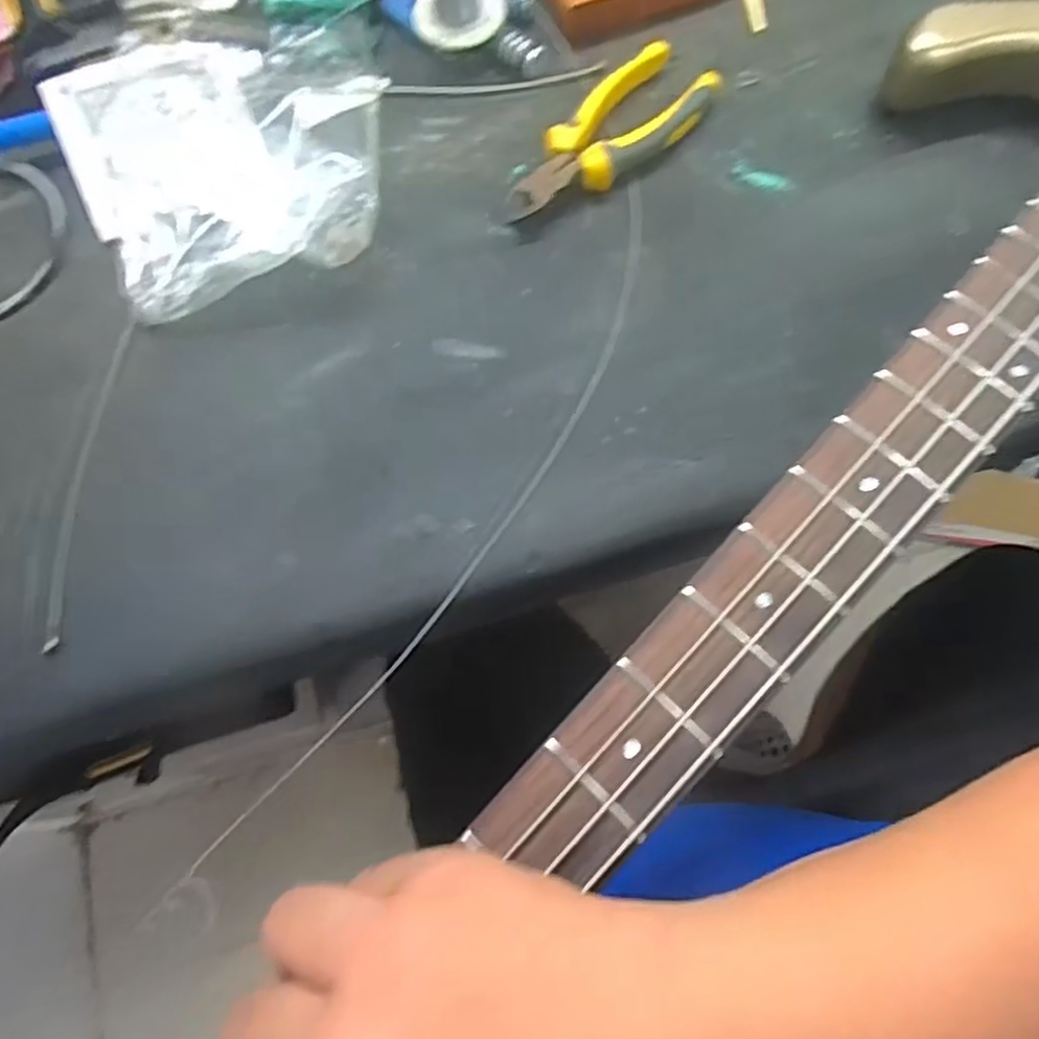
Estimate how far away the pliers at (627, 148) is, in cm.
38.8
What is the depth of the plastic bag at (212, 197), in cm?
37.4
